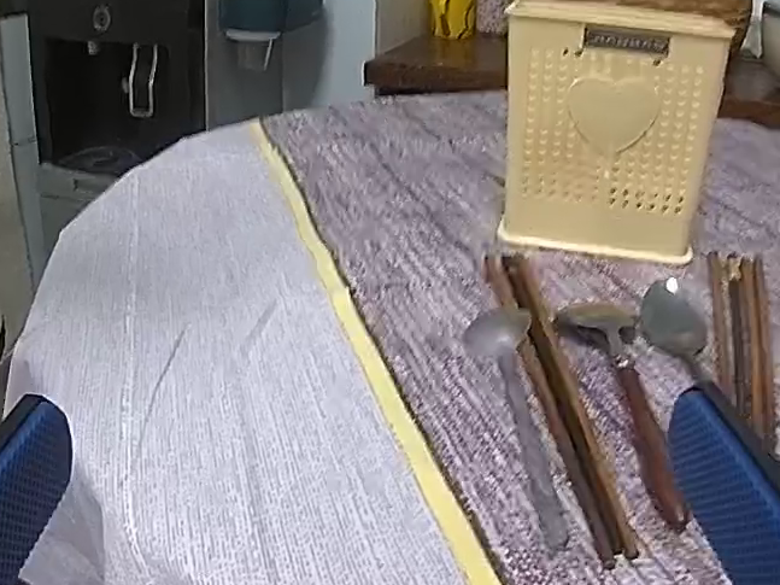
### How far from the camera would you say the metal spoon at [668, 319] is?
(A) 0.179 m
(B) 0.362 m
(B)

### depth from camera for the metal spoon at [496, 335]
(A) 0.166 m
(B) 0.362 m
(B)

